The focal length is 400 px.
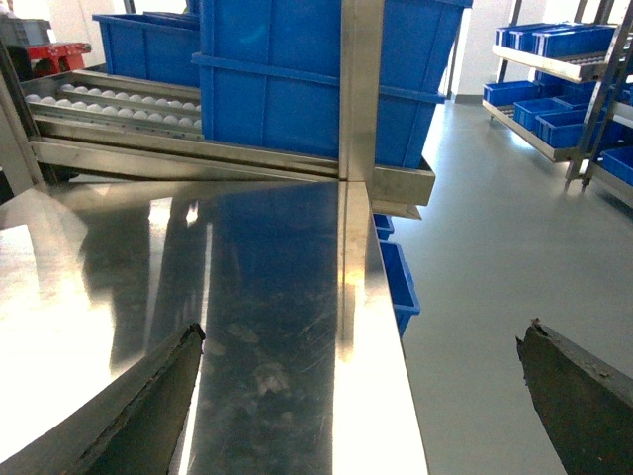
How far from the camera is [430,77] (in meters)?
0.728

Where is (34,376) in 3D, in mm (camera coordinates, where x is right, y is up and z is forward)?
(-253, -115, 344)

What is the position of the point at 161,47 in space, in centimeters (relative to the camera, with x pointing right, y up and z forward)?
(-46.7, 57.7, 114.2)

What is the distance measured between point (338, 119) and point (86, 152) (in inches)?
18.75

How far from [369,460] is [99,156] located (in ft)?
2.345

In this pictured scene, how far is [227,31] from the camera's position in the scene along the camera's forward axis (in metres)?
0.710

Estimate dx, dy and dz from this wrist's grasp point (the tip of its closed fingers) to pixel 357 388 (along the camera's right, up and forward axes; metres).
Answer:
(0.021, -0.099, 0.236)

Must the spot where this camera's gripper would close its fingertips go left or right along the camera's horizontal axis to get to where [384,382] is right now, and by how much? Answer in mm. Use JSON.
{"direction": "right", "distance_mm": 45}

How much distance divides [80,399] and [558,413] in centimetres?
35.8

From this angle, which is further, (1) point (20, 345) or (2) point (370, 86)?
(2) point (370, 86)

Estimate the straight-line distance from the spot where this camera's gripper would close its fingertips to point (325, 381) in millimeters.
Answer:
261

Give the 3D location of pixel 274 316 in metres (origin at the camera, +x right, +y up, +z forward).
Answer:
(-0.051, -0.075, 0.419)

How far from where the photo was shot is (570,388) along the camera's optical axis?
0.262 feet

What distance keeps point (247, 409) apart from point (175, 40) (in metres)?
1.149

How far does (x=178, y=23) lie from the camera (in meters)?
1.146

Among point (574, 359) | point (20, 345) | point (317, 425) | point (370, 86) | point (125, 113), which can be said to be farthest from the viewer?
point (125, 113)

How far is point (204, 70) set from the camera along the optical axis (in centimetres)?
73.5

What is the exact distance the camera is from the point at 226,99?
0.770 metres

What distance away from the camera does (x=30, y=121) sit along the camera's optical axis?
72.2 cm

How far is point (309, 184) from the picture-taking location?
73.7cm

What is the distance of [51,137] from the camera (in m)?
0.758

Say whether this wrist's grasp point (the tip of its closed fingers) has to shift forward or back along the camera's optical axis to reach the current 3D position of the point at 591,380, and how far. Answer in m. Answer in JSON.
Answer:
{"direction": "back", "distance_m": 0.027}

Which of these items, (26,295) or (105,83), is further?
(105,83)

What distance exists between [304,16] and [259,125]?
213mm

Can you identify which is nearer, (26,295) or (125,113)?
(26,295)

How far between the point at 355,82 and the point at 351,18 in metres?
0.094

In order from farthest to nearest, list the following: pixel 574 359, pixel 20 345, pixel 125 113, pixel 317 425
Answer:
pixel 125 113 > pixel 20 345 > pixel 317 425 > pixel 574 359
